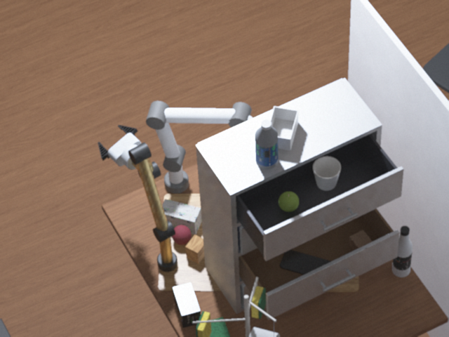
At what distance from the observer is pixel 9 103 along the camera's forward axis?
6806mm

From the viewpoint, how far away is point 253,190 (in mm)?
4904

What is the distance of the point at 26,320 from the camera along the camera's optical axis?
6.144 m

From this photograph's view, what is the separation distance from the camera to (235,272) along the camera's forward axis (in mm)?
5076

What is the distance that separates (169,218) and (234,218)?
62.8 cm

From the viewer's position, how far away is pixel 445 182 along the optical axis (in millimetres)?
5306

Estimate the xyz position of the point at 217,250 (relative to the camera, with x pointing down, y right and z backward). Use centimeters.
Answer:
(26.4, -2.4, -516.0)

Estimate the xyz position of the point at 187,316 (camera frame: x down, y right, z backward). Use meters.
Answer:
(0.476, -0.119, -5.199)

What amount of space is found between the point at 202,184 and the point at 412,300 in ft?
2.739

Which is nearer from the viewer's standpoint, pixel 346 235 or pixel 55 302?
pixel 346 235

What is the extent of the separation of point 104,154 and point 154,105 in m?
0.241

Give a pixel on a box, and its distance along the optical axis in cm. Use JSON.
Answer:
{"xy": [182, 215], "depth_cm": 542.6}

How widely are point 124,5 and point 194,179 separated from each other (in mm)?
1727

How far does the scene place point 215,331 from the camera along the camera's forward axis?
17.062 feet

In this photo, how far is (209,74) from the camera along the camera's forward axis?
6.867m

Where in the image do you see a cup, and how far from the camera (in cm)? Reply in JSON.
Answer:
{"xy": [326, 172], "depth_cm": 496.6}

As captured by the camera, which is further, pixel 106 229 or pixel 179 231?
pixel 106 229

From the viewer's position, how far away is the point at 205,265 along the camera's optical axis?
5379 millimetres
